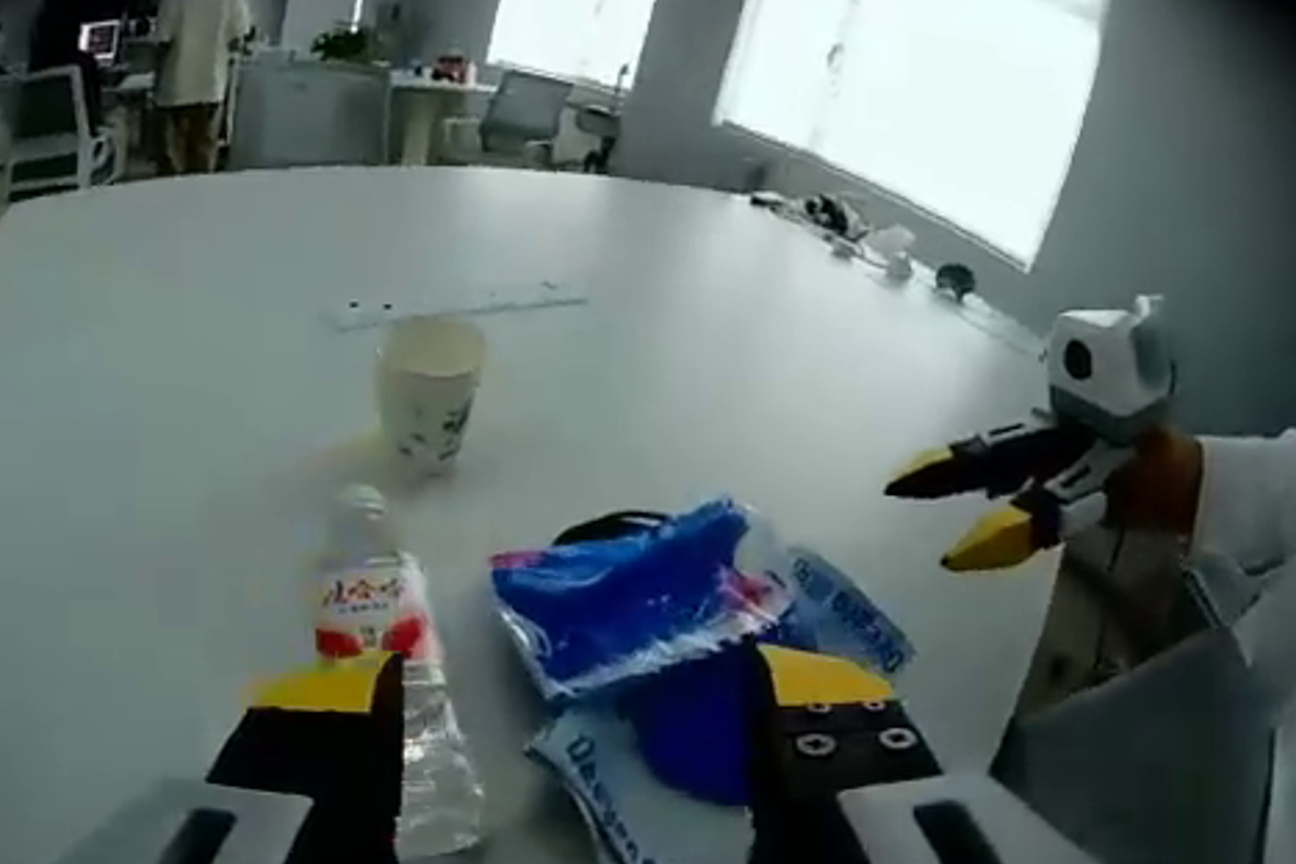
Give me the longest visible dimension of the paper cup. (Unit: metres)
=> Estimated 0.094 m.
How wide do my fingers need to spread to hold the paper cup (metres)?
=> It's about 0.055 m across.
